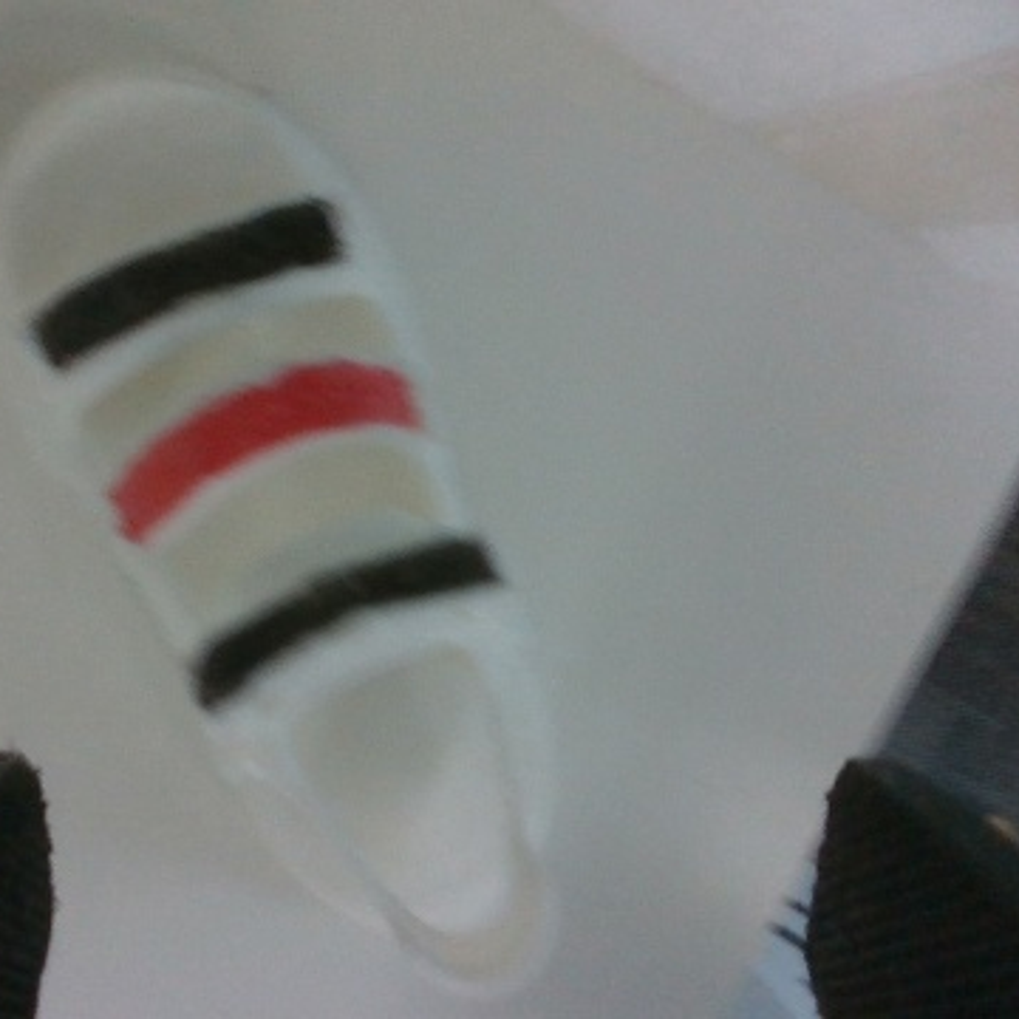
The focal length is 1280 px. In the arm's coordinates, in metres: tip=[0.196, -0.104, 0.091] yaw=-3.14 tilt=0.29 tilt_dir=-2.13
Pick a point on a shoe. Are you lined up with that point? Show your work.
Shoe: at (275, 539)
Going straight down, the gripper lands at: (346, 714)
Gap right in the image ≈ -0.009 m
Gap up in the image ≈ 0.023 m
Image right, in the arm's axes = (cos(yaw), sin(yaw)) = (cos(-3.14), sin(-3.14)) = (-1.000, -0.002)
Image up, in the arm's axes = (-sin(yaw), cos(yaw)) = (0.002, -1.000)
Move = gap right × image right + gap up × image up = -0.009 × (-1.000, -0.002) + 0.023 × (0.002, -1.000) = (0.009, -0.023) m
Target = tip + move = (0.196, -0.104) + (0.009, -0.023) = (0.205, -0.127) m
Distance to move = √(0.009² + (-0.023)²) = 0.025 m
Lined up (within 0.02 m)? 0.025 ≥ 0.02, so no
